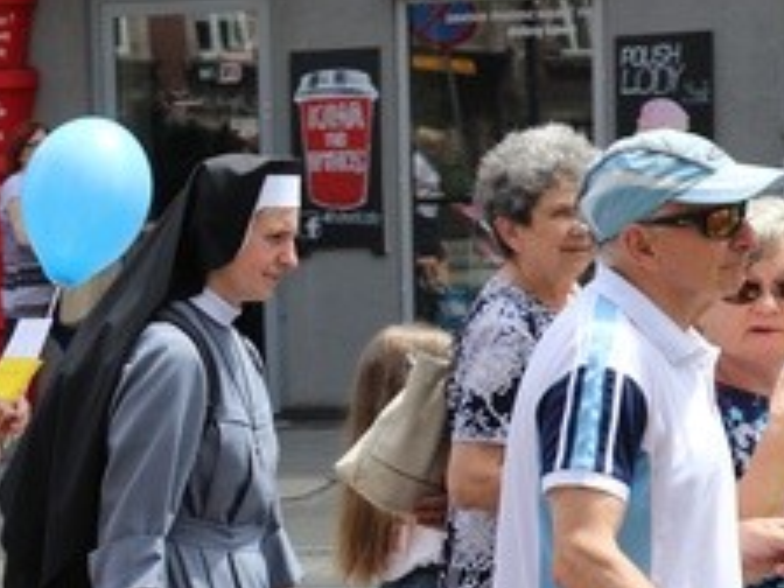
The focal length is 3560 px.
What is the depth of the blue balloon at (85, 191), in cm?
727.7
